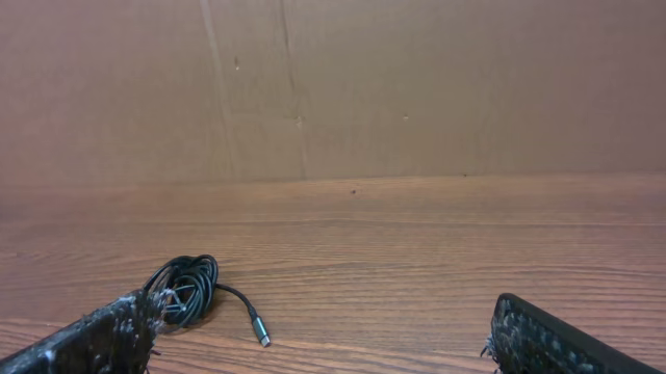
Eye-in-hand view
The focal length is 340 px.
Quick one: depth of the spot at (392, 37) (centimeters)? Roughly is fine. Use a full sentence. The spot at (392, 37) has a depth from the camera of 53 cm.
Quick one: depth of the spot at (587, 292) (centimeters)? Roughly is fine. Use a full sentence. The spot at (587, 292) has a depth from the camera of 33 cm.
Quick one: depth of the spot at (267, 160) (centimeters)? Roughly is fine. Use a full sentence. The spot at (267, 160) has a depth from the camera of 66 cm.
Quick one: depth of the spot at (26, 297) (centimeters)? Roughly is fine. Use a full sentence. The spot at (26, 297) has a depth from the camera of 42 cm.
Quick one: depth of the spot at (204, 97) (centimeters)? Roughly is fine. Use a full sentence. The spot at (204, 97) has a depth from the camera of 63 cm.
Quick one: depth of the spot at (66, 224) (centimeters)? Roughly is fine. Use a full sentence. The spot at (66, 224) has a depth from the camera of 59 cm.
